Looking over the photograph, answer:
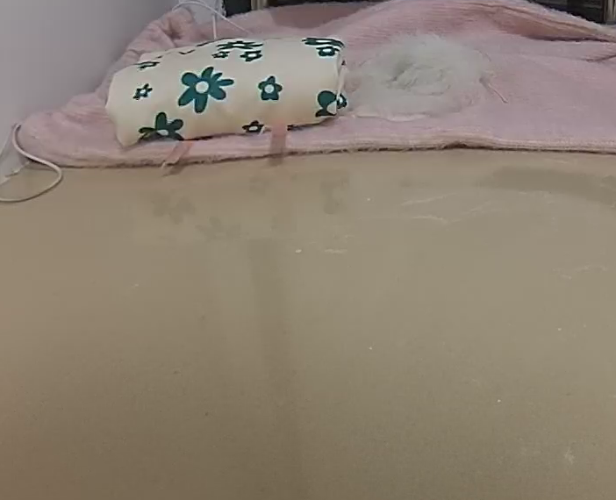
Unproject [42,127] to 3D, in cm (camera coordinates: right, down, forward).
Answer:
(-21.0, -10.3, 48.2)

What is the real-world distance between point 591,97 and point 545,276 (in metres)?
0.27

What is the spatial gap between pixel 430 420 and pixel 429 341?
0.138 feet

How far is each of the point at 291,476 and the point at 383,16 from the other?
1.718 feet

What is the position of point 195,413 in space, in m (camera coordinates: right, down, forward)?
(-0.038, 0.052, 0.206)

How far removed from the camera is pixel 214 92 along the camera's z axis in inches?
16.06

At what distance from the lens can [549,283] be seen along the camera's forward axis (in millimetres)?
259

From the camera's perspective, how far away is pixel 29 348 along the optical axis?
9.94 inches

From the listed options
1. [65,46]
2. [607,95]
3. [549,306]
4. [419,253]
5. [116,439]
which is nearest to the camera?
[116,439]

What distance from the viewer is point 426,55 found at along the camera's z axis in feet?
1.56

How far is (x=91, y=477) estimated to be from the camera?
18.4 cm

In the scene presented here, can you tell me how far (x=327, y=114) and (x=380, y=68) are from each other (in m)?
0.10

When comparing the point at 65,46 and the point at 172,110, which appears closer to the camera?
the point at 172,110

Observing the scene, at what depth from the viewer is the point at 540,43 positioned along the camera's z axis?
596 mm

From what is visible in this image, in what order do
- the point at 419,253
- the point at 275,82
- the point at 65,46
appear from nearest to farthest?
the point at 419,253, the point at 275,82, the point at 65,46

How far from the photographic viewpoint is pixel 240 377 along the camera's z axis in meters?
0.22

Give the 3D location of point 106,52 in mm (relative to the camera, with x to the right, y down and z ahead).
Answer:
(-208, -206, 627)

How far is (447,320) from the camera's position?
0.24 metres

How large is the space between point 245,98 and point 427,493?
0.30 m

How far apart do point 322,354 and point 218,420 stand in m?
0.05

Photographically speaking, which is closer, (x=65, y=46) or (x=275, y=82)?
(x=275, y=82)

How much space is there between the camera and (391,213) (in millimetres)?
332

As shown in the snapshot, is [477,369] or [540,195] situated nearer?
[477,369]
